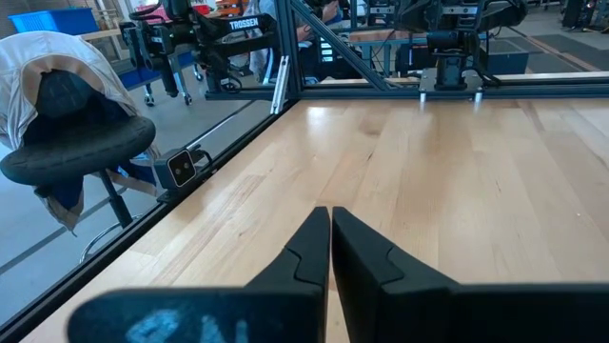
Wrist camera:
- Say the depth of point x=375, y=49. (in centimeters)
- Roughly 206.3 cm from the viewpoint.
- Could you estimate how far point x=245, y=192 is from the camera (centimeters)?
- It's roughly 43.2 cm from the lens.
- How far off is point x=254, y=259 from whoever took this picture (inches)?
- Roughly 12.4 in.
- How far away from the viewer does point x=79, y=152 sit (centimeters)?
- 95.1 cm, roughly.
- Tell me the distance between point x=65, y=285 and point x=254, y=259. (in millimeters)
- 194 mm or so.
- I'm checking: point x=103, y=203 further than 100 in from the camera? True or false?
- False.
